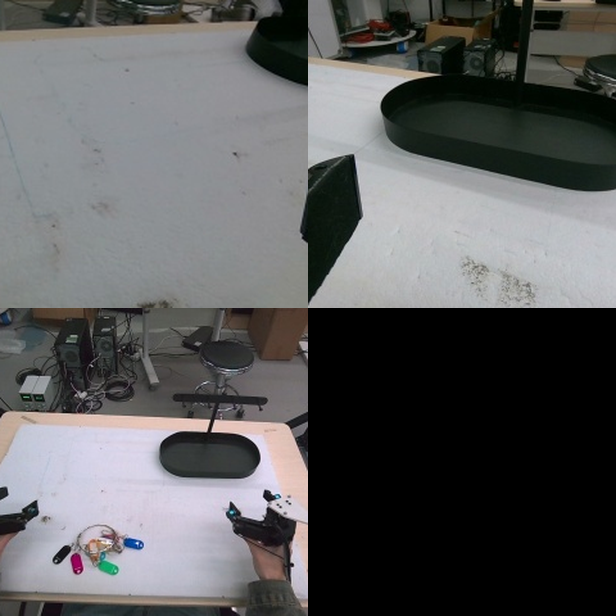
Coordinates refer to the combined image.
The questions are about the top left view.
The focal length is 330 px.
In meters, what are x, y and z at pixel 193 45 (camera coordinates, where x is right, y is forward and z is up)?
(0.051, 0.453, 0.147)

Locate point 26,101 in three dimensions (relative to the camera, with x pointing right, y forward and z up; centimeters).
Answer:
(-11.3, 28.3, 4.7)

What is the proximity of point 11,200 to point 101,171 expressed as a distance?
0.07 metres

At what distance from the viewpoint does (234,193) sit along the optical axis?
0.25m

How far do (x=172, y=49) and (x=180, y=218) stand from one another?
275 mm

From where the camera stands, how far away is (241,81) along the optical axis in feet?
1.29

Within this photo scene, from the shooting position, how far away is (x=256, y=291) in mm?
191

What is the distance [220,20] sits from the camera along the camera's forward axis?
2383 mm

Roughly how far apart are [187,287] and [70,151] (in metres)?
0.13

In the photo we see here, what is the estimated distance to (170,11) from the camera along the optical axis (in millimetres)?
1282

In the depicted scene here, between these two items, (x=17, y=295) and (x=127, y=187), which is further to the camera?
(x=127, y=187)

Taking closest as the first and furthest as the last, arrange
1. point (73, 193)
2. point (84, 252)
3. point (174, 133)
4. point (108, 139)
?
point (84, 252) → point (73, 193) → point (108, 139) → point (174, 133)

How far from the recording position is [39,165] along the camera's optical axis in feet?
0.75

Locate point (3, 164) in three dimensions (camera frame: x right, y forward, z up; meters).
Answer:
(-0.106, 0.222, -0.007)

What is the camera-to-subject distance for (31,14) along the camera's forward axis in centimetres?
215.2

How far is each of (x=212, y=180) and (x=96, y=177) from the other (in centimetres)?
8.6

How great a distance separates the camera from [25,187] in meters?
0.21

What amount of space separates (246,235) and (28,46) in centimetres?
30.4

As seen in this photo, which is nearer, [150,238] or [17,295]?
[17,295]

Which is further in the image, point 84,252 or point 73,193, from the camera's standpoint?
point 73,193

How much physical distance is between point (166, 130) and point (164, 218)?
0.10 metres

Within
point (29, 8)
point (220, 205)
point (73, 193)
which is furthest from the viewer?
point (29, 8)

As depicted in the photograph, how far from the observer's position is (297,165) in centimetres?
28.9
